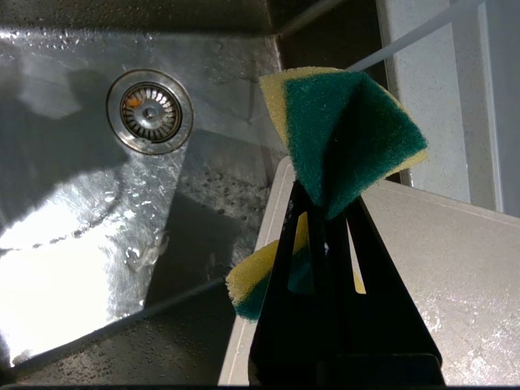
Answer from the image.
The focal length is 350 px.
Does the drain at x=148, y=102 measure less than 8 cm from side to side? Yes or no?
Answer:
No.
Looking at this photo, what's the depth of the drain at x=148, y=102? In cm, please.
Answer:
50.1 cm.
